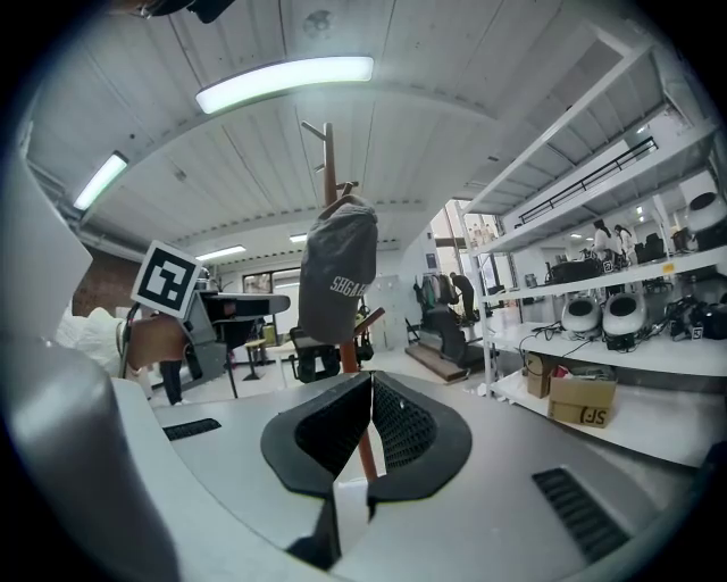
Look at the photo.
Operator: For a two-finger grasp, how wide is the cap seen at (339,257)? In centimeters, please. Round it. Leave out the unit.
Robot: 12
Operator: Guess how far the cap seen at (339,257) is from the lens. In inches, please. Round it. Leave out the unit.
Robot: 10
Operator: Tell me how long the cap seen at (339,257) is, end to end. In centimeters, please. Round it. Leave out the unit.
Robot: 27
